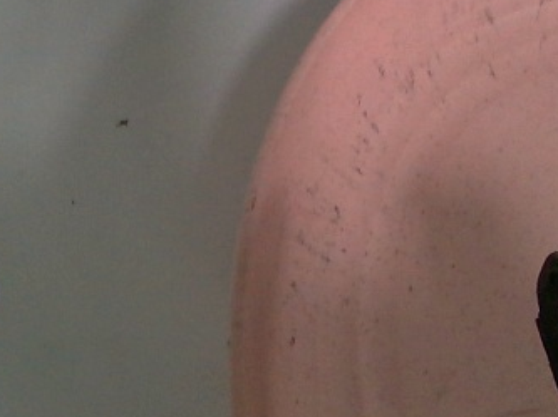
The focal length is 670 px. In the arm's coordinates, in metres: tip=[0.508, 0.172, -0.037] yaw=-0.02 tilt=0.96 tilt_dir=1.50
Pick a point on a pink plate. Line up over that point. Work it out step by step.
Pink plate: pixel (510, 99)
Going straight down, the gripper lands at: (225, 288)
Gap right in the image ≈ 0.073 m
Gap up in the image ≈ 0.050 m
Image right, in the arm's axes = (cos(yaw), sin(yaw)) = (cos(-0.02), sin(-0.02)) = (1.000, -0.020)
Image up, in the arm's axes = (-sin(yaw), cos(yaw)) = (0.020, 1.000)
Move = gap right * image right + gap up * image up = 0.073 * (1.000, -0.020) + 0.050 * (0.020, 1.000) = (0.074, 0.049) m
New position = tip + move = (0.508, 0.172) + (0.074, 0.049) = (0.582, 0.221) m
Distance to move = sqrt(0.074^2 + 0.049^2) = 0.089 m
Lined up already (within 0.02 m)? 0.089 >= 0.02, so no
